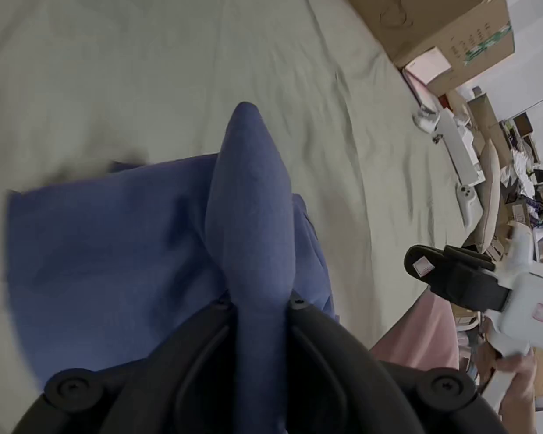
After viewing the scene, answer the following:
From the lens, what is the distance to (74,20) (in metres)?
0.155

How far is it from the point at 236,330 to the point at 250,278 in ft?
0.069

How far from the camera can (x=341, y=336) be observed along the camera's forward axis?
74mm

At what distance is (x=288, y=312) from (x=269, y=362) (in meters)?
0.020

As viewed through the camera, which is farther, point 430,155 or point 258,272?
point 430,155

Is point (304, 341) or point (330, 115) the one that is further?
point (330, 115)

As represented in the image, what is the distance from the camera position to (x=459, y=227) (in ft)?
1.904

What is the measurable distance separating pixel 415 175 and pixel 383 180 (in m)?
0.149

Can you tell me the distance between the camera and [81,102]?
15.7 cm

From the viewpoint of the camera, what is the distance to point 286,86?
301 mm

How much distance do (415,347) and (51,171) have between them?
1.618 ft

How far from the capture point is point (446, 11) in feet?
1.468

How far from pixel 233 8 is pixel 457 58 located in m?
0.865

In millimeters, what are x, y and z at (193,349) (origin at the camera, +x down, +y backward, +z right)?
(41, -67, -23)

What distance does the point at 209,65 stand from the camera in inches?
9.48

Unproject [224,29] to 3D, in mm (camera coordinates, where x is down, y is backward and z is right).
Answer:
(-252, -269, -63)

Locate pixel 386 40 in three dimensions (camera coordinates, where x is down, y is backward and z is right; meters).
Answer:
(-0.582, -0.644, 0.404)

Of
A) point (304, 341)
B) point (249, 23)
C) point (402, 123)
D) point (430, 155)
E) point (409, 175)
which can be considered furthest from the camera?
point (430, 155)

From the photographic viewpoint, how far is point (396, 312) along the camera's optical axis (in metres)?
0.328

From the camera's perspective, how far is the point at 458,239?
0.552 meters

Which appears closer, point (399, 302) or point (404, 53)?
point (399, 302)

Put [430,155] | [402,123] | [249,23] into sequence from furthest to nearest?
[430,155], [402,123], [249,23]

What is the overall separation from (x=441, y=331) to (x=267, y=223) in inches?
17.03
